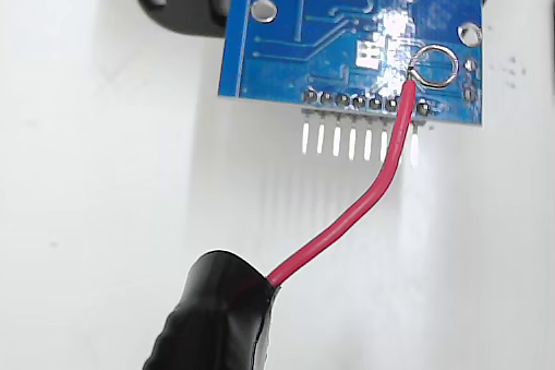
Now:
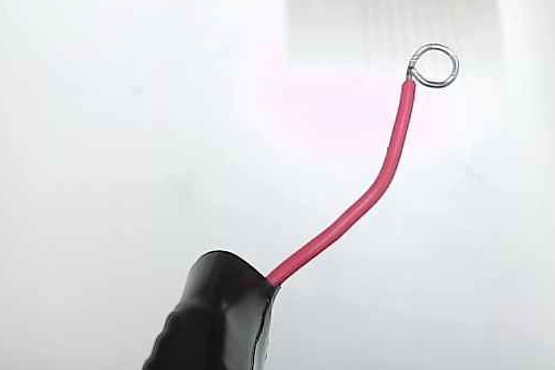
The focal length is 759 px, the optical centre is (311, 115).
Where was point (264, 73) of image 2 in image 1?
[164, 240]
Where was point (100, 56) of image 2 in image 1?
[25, 204]
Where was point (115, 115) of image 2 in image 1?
[35, 264]
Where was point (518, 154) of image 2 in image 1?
[392, 337]
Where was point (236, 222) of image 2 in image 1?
out of view
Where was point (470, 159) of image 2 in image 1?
[344, 339]
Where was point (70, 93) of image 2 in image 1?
out of view
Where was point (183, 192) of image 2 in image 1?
[89, 342]
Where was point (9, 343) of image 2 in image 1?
out of view
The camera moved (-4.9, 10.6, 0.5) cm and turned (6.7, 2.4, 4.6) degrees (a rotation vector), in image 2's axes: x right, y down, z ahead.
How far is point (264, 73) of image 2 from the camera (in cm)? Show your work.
Match in image 1: (164, 240)
Lens distortion: small
Corrected for the turn = (164, 240) rotated by (-6.7, -2.4, -4.6) degrees = (141, 348)
Disparity in y = 348 - 73 = 275 px
Pixels from centre = 348 - 115 = 233 px
Depth = (focal length * move down - pixels from centre * move ahead) / disparity = (759 * 10.6 - 233 * 0.5) / 275 = (8045.4 - 116.5) / 275 = 7928.9 / 275 = 28.8 cm
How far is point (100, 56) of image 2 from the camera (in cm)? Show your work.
Match in image 1: (25, 204)
Lens distortion: too large to triangulate
Depth ≈ 28.3 cm
